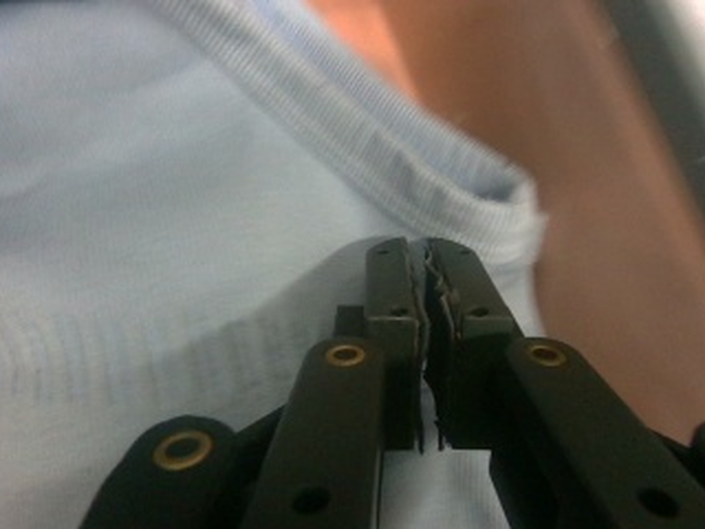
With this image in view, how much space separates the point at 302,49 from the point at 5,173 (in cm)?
7.2

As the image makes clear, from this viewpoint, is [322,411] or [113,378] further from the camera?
[113,378]

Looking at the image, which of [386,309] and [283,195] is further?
[283,195]

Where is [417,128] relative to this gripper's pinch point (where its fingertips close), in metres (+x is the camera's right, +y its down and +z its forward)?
(0.002, -0.041, 0.006)

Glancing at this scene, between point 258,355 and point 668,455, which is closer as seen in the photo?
point 668,455

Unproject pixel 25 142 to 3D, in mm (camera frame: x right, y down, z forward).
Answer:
(-71, -27, 106)

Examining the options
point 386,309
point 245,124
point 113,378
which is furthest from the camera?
point 245,124

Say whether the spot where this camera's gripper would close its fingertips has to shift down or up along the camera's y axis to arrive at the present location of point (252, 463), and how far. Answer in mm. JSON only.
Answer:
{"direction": "down", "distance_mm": 19}

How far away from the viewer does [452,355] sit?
0.248 ft

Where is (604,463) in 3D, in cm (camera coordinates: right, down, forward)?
(2.7, 2.1, 4.9)

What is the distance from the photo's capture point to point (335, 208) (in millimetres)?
120

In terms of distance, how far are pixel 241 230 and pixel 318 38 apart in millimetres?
54

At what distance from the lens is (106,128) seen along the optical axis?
0.367ft

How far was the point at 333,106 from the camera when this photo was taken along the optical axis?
121 millimetres

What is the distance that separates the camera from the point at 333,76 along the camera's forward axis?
12.2cm

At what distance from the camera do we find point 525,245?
11.2cm

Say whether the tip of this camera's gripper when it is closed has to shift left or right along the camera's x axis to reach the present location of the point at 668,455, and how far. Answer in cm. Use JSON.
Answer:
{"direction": "right", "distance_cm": 2.0}

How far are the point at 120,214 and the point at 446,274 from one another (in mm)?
72

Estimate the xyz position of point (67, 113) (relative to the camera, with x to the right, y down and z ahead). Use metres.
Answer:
(-0.064, -0.034, 0.110)

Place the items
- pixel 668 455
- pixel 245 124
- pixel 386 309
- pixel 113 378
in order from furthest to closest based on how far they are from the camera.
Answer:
pixel 245 124 → pixel 113 378 → pixel 386 309 → pixel 668 455

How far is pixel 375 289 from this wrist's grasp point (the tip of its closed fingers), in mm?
29

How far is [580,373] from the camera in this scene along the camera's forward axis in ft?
0.210

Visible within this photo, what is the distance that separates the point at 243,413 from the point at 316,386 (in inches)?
1.74

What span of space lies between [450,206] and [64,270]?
85mm

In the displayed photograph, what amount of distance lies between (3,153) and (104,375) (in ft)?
0.173

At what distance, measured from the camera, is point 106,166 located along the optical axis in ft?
0.360

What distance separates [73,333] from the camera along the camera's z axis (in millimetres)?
99
